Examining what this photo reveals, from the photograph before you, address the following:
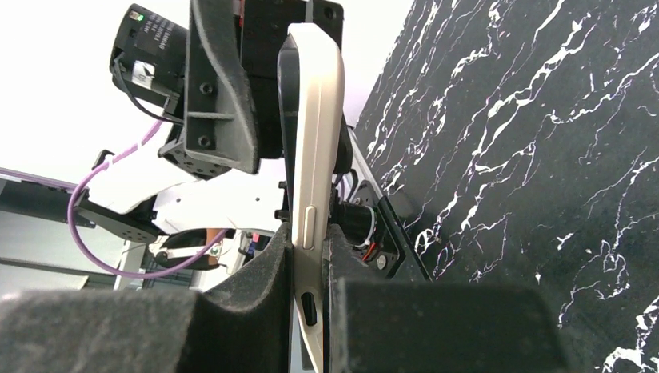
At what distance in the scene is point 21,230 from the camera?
274.7 cm

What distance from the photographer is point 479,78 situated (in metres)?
0.40

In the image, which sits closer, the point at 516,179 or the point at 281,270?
the point at 281,270

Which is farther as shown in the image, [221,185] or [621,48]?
[221,185]

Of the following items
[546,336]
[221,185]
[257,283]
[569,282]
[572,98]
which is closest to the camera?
[546,336]

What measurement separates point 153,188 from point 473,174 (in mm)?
370

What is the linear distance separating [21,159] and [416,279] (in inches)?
30.73

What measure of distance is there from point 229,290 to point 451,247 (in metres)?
0.34

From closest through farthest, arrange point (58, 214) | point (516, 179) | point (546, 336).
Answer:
point (546, 336) → point (516, 179) → point (58, 214)

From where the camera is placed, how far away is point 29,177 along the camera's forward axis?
0.69m

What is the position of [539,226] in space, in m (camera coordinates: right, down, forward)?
(0.171, 0.033, 0.281)

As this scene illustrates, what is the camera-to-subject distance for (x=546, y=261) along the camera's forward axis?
26.7 centimetres

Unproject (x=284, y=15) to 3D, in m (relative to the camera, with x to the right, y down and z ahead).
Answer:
(-0.027, -0.102, 0.207)

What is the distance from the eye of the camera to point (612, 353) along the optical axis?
212mm

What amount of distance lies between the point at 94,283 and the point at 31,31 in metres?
2.73

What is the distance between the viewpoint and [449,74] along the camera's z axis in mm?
458

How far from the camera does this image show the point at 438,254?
0.39m

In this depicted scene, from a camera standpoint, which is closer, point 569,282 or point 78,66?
point 569,282

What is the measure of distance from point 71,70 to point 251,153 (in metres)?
0.66

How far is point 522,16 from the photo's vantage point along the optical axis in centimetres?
36.0

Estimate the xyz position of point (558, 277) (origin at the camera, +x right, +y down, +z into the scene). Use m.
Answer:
(0.170, 0.067, 0.255)

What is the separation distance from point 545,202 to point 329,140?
0.26 m

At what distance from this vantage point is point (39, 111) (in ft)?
2.10
